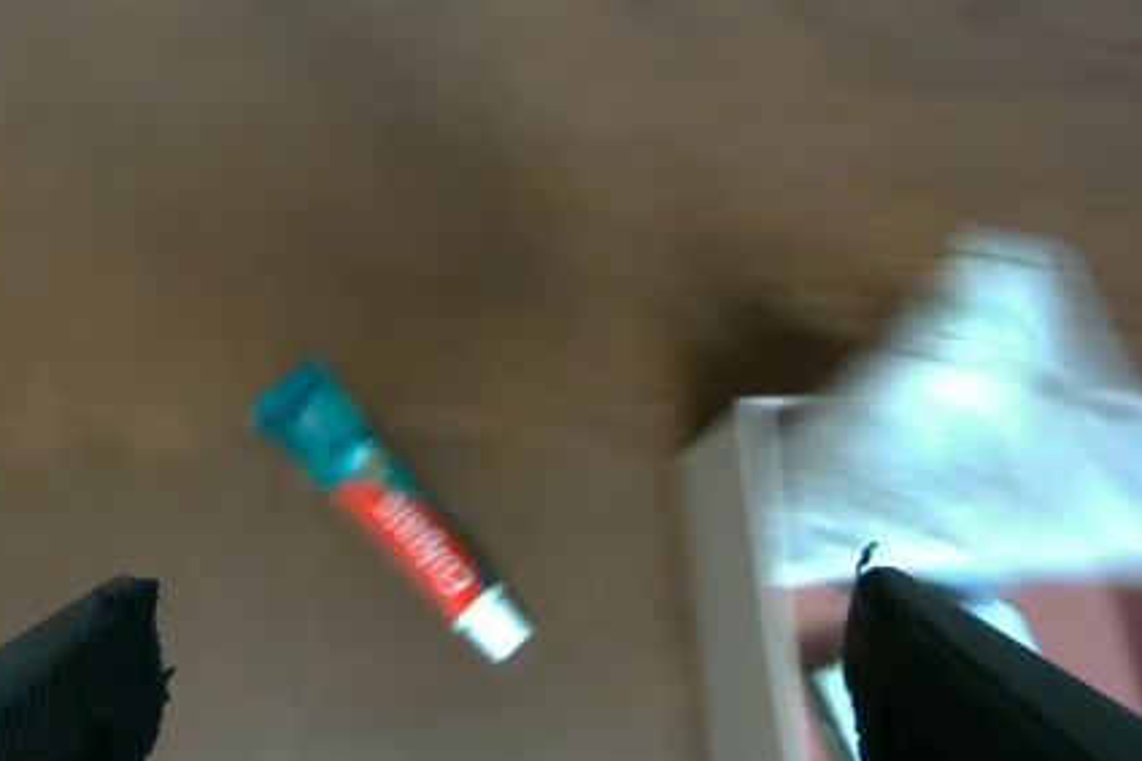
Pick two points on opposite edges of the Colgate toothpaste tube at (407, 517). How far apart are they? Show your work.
Physical span ≈ 14.5 cm
Edges: (279, 385), (526, 639)
Span in pixels = √((526 - 279)² + (639 - 385)²) = 354 px
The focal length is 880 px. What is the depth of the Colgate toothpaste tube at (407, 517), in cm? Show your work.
Distance from the camera = focal length · physical span / span in pixels = 880 · 14.5 / 354 = 36.0 cm
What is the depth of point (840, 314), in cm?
41.7
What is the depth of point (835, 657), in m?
0.357
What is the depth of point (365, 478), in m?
0.351
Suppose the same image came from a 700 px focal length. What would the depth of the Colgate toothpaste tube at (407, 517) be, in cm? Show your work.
Distance from the camera = focal length · physical span / span in pixels = 700 · 14.5 / 354 = 28.7 cm
